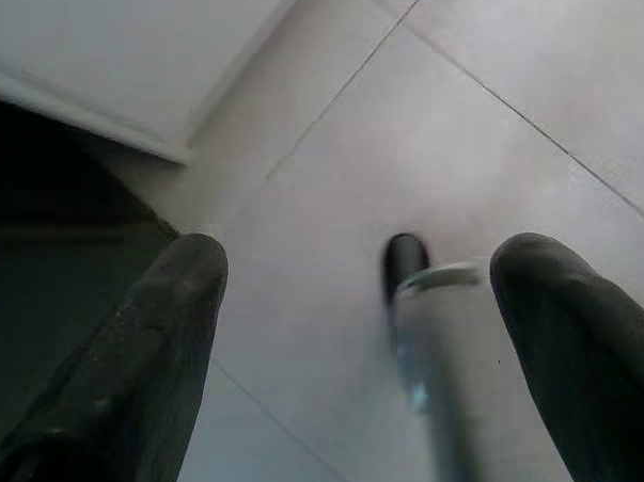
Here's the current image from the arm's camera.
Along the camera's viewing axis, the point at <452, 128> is 23.3 inches out.
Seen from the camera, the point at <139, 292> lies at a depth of 2.9 inches.
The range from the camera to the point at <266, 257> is 24.9 inches.
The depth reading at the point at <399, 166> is 23.7 inches.
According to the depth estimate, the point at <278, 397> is 24.8 inches from the camera.
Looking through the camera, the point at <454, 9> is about 23.1 inches away.
